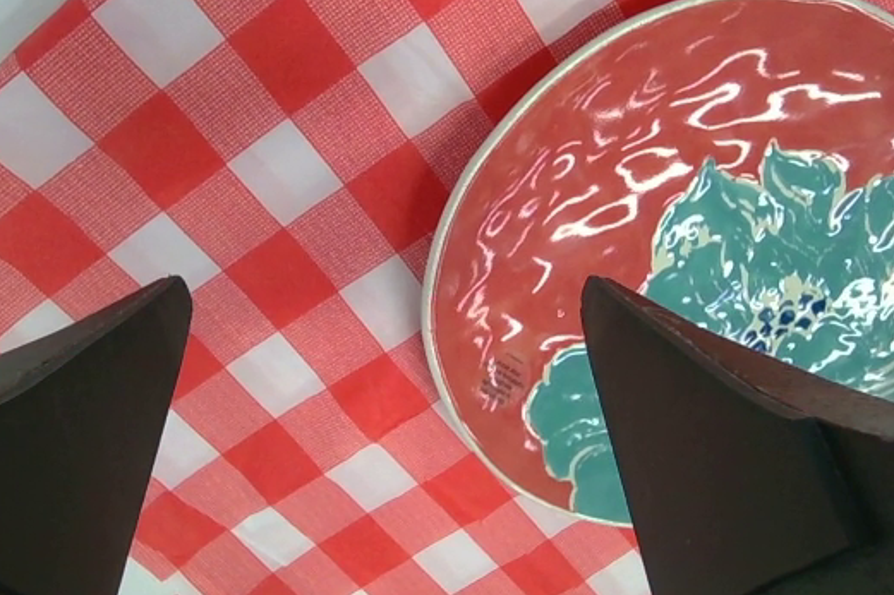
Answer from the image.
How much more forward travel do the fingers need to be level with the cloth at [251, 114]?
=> roughly 3.6 inches
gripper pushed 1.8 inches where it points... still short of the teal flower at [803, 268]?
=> yep
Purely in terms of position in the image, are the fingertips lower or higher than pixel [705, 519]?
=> higher
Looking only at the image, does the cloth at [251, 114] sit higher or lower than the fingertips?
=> higher
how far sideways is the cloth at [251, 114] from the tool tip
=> 1.8 inches left
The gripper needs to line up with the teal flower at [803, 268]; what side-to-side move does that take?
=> 6.5 inches right
